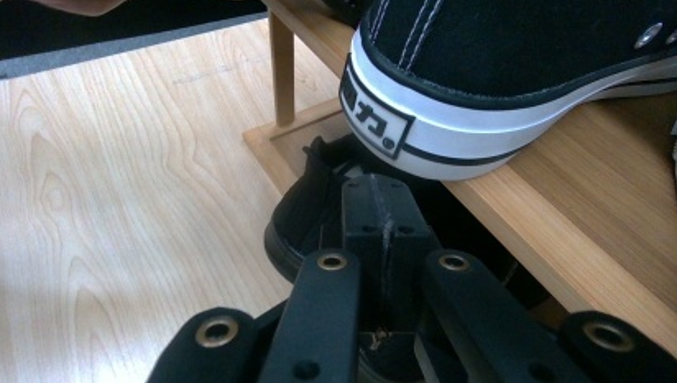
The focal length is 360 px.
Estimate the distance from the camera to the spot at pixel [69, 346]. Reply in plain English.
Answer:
I'd estimate 25 cm.
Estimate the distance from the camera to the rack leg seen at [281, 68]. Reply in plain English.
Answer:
I'd estimate 32 cm.
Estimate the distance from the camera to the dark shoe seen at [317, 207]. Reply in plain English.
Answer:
I'd estimate 22 cm.
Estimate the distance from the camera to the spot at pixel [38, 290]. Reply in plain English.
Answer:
I'd estimate 27 cm.
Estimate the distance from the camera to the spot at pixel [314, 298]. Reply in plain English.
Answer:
I'd estimate 6 cm.
